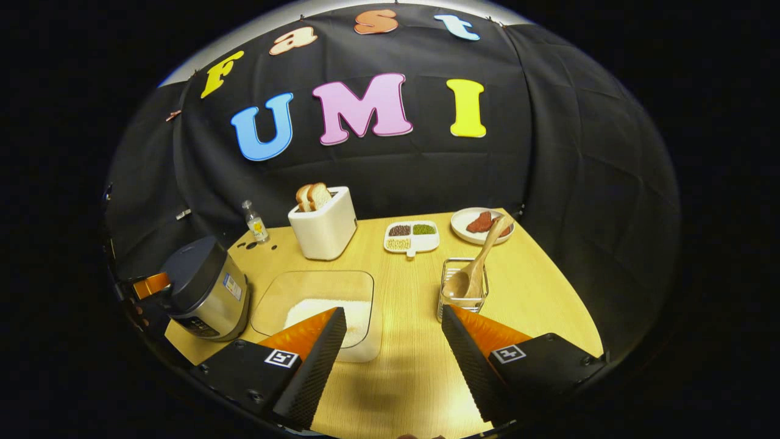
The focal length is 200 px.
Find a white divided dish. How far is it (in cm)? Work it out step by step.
Position in the image: (407, 242)
Edges: (383, 239), (439, 239)
Size in pixels = 439 - 383 = 56 px
Actual size: about 17.3 cm
Distance from the camera = focal length * actual size / size in pixels = 200 * 17.3 / 56 = 61.8 cm
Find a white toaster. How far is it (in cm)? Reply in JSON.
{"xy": [326, 226], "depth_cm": 51.7}
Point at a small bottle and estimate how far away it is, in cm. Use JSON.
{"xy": [256, 224], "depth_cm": 63.3}
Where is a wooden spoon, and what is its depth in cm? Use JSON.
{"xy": [464, 284], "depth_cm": 30.6}
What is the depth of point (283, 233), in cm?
74.0
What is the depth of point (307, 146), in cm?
70.6
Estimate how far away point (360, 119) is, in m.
0.67
